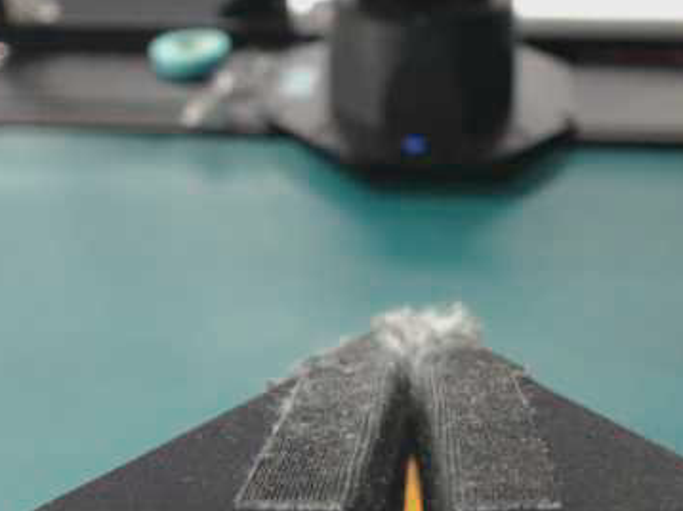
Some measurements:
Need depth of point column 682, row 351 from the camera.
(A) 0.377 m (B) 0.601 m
B
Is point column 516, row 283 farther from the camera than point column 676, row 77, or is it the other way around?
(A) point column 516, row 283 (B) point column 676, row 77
B
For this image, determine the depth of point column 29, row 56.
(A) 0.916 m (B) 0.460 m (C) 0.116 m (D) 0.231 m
A
